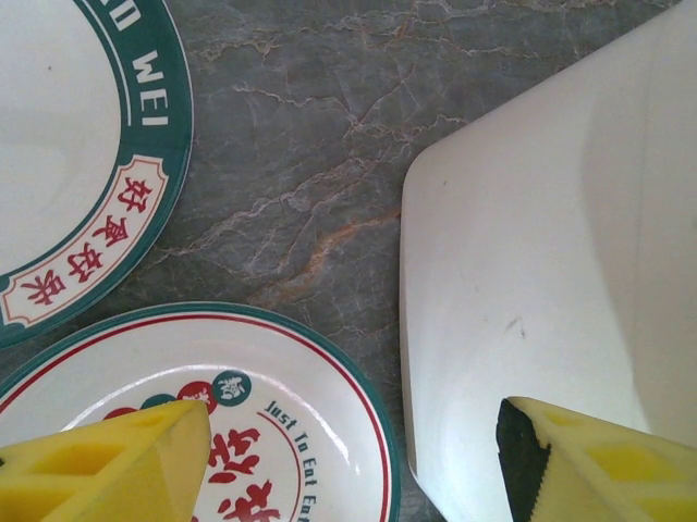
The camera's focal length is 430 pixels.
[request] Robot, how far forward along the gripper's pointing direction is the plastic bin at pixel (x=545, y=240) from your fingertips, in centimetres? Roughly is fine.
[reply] 5 centimetres forward.
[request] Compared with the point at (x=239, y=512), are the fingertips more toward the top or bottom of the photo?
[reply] Top.
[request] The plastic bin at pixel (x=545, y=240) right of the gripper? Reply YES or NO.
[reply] YES
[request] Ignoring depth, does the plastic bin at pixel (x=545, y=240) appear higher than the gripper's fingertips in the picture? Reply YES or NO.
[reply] YES.
